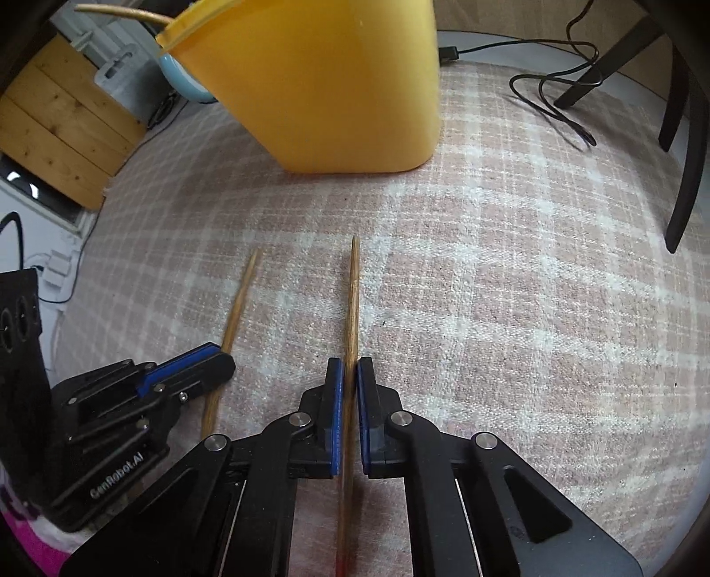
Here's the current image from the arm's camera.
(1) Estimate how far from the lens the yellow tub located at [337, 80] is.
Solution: 9 centimetres.
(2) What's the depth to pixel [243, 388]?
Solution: 15 centimetres.
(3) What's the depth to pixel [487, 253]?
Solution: 13 centimetres.
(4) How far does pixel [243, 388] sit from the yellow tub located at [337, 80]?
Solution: 17 centimetres.
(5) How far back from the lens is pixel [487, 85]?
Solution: 16 centimetres.
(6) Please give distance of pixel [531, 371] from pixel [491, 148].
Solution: 14 centimetres.
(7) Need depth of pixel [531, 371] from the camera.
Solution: 10 centimetres.
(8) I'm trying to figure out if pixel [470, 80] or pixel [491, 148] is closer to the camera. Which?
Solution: Pixel [491, 148].
